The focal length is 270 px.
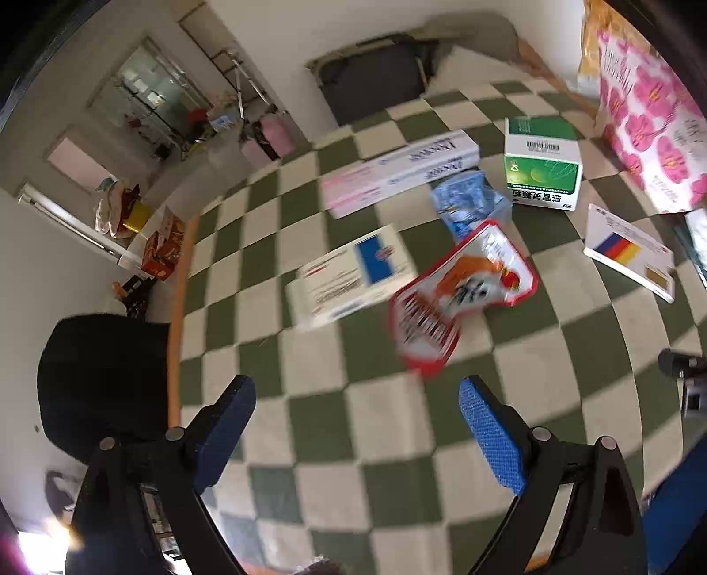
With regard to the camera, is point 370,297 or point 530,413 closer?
point 530,413

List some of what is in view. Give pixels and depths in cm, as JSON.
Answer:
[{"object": "dark chair", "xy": [376, 84], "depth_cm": 78.3}, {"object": "green-and-white checked table", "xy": [385, 425], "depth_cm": 21.7}, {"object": "crumpled blue packet", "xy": [469, 199], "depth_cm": 24.1}, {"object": "long pink-and-white box", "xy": [398, 173], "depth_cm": 29.0}, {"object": "red snack wrapper", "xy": [460, 297], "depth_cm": 21.2}, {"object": "green-and-white box", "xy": [541, 164], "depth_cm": 18.0}]

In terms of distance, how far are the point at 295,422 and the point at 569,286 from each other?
11.74 inches

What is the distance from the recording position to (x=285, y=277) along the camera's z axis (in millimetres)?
317

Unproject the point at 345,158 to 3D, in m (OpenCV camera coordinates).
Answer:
(-0.014, -0.212, 0.363)

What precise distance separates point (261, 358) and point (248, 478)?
0.143 metres

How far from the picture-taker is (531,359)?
19.0 cm

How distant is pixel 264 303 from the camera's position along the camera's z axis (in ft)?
1.032

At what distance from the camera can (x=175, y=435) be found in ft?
0.213

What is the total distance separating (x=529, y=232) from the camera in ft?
0.747

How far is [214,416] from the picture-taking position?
7.7 centimetres

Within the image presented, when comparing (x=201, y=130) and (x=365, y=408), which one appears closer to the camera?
(x=365, y=408)

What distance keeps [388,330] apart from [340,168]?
0.250 m

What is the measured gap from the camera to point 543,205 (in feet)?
0.724

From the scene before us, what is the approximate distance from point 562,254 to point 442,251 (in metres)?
0.128

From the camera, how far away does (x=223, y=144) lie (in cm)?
238.6

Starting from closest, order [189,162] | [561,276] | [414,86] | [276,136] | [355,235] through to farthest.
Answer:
[561,276] → [355,235] → [414,86] → [276,136] → [189,162]

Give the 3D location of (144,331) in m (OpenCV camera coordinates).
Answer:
(-0.707, 0.101, 0.699)
